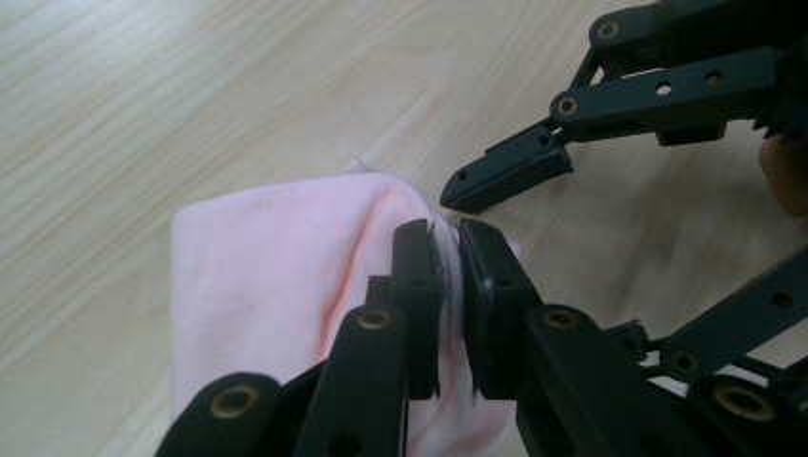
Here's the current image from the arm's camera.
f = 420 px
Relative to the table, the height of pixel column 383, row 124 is 0.0 cm.
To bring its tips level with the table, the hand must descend 3.7 cm.
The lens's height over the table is 14.2 cm.
